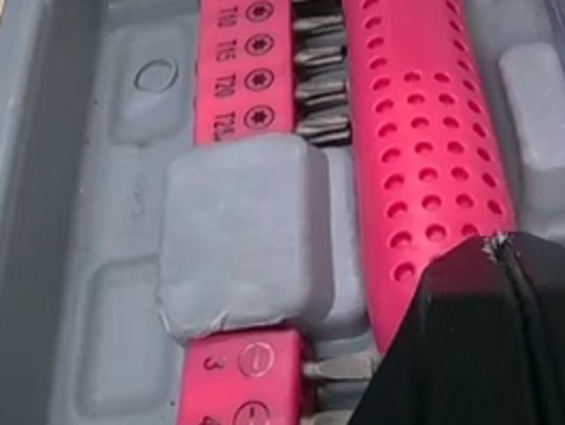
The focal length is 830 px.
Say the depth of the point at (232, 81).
14.1 centimetres
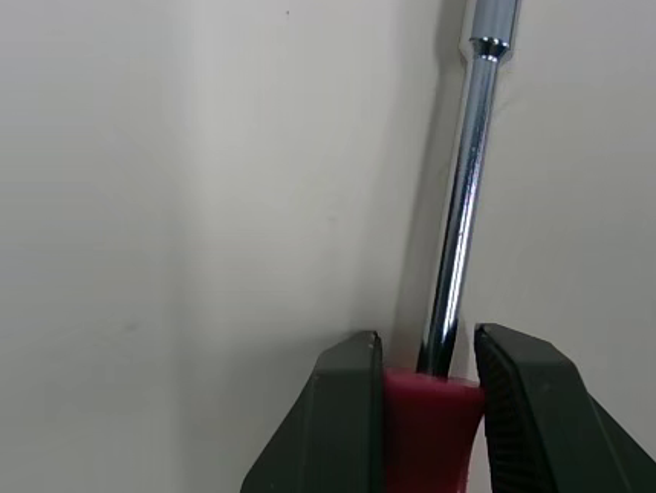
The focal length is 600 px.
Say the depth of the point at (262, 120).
10.5 centimetres
